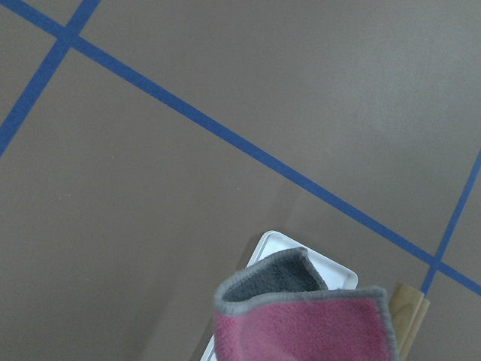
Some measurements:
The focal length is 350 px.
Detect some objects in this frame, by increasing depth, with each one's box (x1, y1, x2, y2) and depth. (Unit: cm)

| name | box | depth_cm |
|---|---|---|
| brown wooden block | [389, 284, 424, 350] | 18.5 |
| white tray | [200, 231, 358, 361] | 32.5 |

